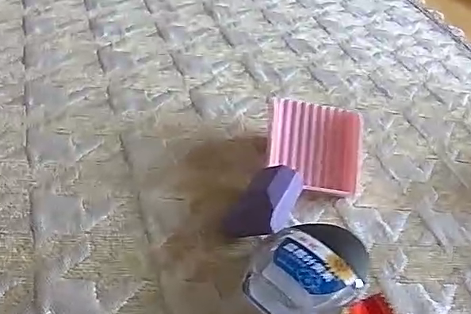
Operator: Which vertical direction in the frame gets the purple block at (266,205) over to the pink ribbed block at (315,140)?
Robot: Up.
Operator: Is the purple block at (266,205) narrow enough to fit between the fingers when they open to 4 centimetres?
Robot: Yes.
